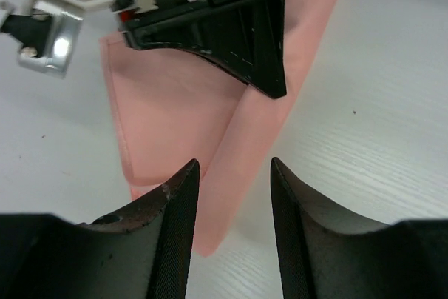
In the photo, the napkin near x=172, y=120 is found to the left of the gripper.
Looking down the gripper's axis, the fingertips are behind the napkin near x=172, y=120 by 9.0 centimetres.
